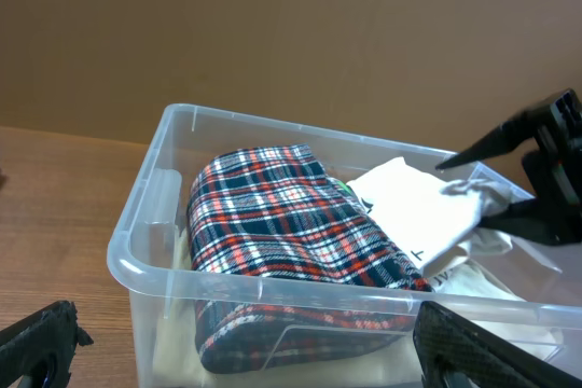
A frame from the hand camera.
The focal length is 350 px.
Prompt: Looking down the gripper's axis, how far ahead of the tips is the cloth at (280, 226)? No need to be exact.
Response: Still 16 centimetres.

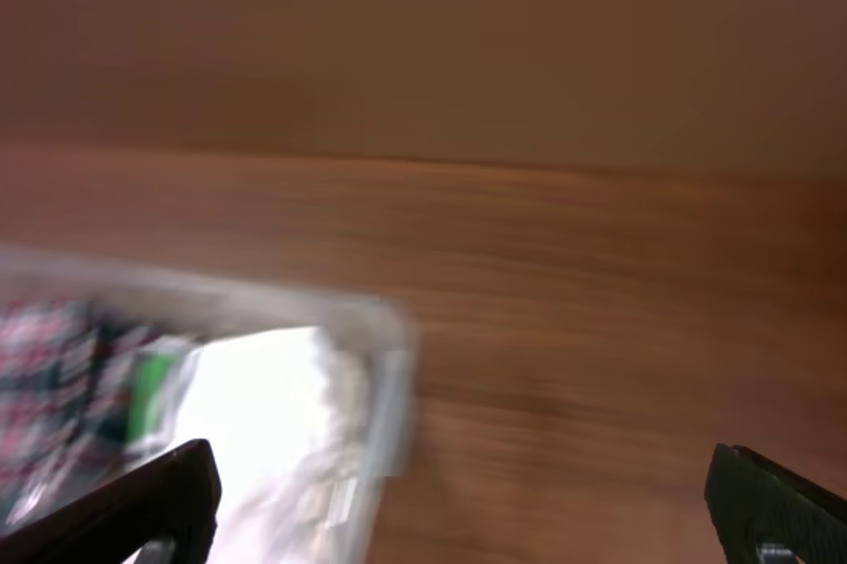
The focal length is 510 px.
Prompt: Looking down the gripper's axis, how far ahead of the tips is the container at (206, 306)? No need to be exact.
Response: Still 33 centimetres.

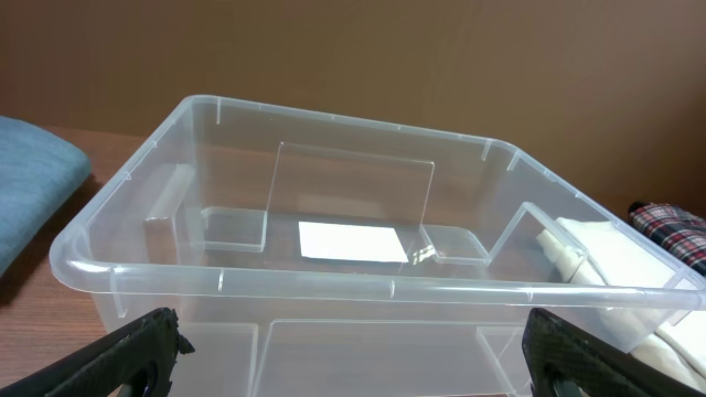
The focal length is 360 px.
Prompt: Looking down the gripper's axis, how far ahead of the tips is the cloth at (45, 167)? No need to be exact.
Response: Still 26 centimetres.

